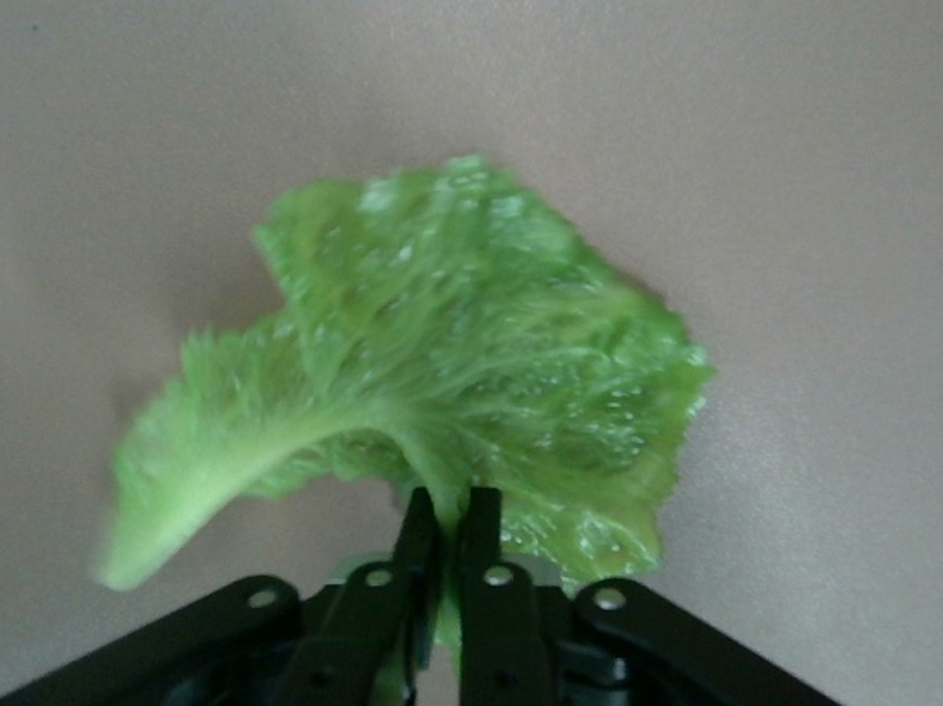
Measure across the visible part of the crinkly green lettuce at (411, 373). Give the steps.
Physical size ≈ 12.6 cm
Opposite edges: (180, 374), (711, 372)
Apparent size = sqrt((711 - 180)^2 + (374 - 372)^2) = 531 px
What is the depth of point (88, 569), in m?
0.190
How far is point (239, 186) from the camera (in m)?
0.164
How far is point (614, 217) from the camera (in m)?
0.166
